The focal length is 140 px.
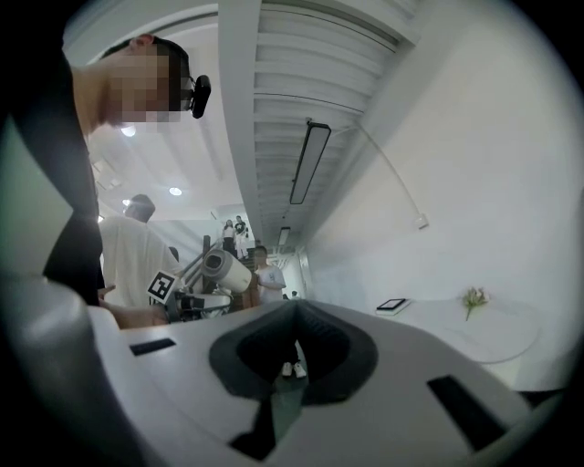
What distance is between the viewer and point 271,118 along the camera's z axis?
1.155m

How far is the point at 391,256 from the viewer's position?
110.6 centimetres

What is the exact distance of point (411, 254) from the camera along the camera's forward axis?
2.934 feet

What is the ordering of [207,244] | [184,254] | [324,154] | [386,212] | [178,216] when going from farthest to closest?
[207,244] > [178,216] > [184,254] > [324,154] > [386,212]

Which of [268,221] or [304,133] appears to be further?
[268,221]

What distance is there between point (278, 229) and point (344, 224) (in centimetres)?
227.2

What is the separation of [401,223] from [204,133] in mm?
2885

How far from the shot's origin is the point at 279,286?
162.3 cm

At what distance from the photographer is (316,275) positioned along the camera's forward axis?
3.190m

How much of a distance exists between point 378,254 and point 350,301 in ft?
3.114

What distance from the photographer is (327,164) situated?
6.163 ft

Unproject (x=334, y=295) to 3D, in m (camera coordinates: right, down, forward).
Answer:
(0.697, 1.151, 2.306)

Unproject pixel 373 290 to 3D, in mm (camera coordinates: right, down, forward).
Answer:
(867, 659, 1346)

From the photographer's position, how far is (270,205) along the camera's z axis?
2.695 m

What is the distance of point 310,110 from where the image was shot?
1133mm

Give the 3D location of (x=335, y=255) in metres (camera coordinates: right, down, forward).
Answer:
(0.658, 0.407, 2.219)

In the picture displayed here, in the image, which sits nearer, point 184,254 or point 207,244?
point 184,254

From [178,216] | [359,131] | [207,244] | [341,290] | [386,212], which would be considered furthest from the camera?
[207,244]

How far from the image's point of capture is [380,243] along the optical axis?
4.098 ft

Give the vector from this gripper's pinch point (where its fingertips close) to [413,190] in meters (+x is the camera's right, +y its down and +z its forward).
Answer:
(0.903, -0.367, 0.726)

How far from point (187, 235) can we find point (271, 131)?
9.314 feet

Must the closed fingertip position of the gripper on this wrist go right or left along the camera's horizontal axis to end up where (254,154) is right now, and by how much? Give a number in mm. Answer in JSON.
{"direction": "left", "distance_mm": 440}

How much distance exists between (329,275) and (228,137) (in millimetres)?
2548

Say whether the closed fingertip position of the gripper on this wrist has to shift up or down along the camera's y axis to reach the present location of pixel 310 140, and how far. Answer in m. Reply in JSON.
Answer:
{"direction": "up", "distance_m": 0.863}

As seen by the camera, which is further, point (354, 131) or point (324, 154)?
point (324, 154)

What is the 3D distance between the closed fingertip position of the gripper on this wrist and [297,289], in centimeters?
521.0

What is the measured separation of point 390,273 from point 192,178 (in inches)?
145.56
